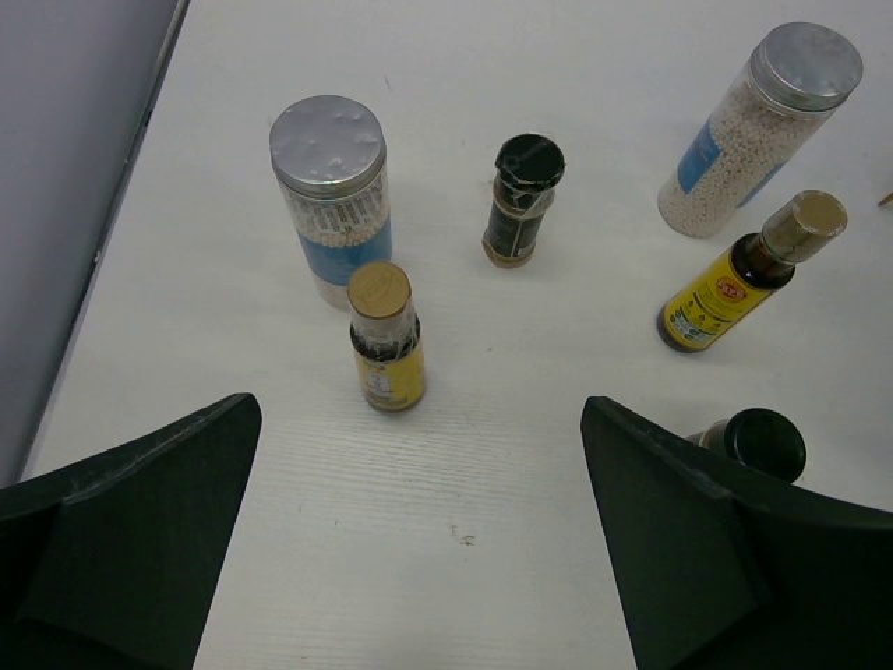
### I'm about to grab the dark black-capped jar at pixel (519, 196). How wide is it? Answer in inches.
roughly 1.4 inches

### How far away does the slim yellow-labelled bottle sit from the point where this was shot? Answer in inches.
10.4 inches from the camera.

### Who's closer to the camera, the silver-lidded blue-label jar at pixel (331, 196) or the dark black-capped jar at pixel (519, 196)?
That's the silver-lidded blue-label jar.

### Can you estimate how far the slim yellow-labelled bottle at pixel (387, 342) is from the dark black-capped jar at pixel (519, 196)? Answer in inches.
Around 5.1 inches, point to point.

